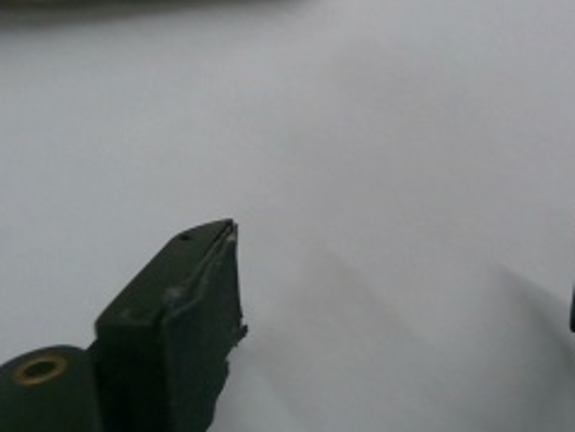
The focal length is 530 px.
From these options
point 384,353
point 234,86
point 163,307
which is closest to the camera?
point 163,307

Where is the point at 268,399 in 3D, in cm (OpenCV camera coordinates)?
(-0.4, 3.7, 10.8)

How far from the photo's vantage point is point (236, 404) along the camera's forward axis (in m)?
0.109

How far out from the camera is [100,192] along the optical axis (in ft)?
0.455

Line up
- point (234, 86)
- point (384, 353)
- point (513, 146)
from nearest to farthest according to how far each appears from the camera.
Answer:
1. point (384, 353)
2. point (513, 146)
3. point (234, 86)

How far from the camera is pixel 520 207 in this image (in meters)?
0.121

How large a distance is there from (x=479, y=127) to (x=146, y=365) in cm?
10.5

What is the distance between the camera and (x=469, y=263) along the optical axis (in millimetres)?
116

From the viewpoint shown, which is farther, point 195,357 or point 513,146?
point 513,146

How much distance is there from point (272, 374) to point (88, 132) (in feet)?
0.274

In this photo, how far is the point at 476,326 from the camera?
4.30 inches

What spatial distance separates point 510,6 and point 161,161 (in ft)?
0.376

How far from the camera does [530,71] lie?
0.142m

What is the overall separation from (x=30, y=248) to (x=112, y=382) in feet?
0.257

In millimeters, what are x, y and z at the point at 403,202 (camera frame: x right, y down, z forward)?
(29, -3, 126)

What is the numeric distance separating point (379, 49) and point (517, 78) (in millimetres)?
41

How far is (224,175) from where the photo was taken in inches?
5.38

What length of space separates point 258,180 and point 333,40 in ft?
0.176

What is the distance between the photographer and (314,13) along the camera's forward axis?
0.164 metres

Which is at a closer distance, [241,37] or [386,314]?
[386,314]

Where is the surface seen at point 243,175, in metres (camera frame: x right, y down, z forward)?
(-0.010, -0.010, 0.136)

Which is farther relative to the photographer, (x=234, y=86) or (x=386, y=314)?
(x=234, y=86)

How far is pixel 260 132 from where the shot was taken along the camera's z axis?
142 mm
